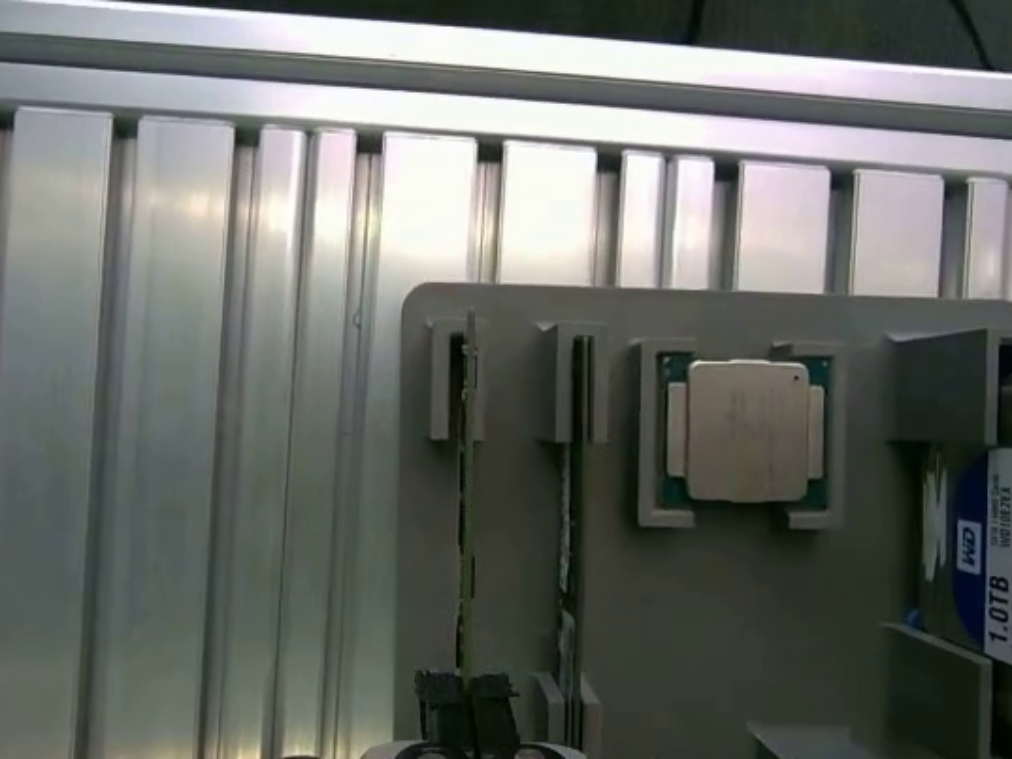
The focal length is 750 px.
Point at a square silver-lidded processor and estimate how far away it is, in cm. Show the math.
Location: (750, 420)
Opposite edges: (749, 360), (749, 501)
Span in pixels = 501 - 360 = 141 px
Actual span ≈ 4.3 cm
Distance from the camera = focal length × actual span / span in pixels = 750 × 4.3 / 141 = 22.9 cm
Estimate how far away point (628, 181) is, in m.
0.247
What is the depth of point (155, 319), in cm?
24.0
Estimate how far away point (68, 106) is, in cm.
23.9
